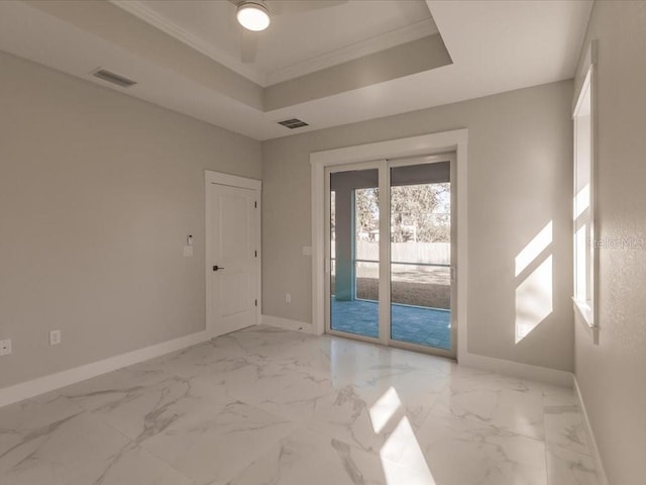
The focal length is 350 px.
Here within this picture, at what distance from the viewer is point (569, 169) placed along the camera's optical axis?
2990mm

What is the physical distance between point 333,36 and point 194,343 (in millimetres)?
3556

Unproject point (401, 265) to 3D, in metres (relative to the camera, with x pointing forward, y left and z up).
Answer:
(4.07, -0.91, -0.26)

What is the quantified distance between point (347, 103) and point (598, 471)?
339 centimetres

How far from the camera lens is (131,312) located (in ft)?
11.6

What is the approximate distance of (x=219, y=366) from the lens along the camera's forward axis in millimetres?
3480

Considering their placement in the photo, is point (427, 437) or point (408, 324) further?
point (408, 324)

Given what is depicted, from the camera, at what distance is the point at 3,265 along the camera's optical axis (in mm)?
2662

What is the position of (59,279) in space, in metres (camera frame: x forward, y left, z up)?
(2.98, 2.25, -0.31)

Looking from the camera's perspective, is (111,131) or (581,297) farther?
(111,131)

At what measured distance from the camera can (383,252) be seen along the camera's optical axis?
4.14 m

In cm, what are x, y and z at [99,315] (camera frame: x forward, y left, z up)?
(327, 209, -68)

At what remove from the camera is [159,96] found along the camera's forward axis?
11.2 ft

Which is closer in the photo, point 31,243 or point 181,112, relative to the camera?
point 31,243

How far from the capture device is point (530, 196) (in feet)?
10.3

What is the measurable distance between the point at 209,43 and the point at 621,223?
3244 mm

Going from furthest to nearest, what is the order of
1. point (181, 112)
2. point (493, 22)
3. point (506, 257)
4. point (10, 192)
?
point (181, 112) > point (506, 257) > point (10, 192) > point (493, 22)

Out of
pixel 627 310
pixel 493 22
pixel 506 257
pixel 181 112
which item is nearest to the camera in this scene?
pixel 627 310

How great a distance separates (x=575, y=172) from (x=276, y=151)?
11.4 feet

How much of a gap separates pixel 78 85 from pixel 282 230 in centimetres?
269

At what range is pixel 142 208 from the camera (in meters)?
3.60

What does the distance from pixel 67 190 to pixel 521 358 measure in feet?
14.1

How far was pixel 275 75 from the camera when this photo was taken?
363 centimetres
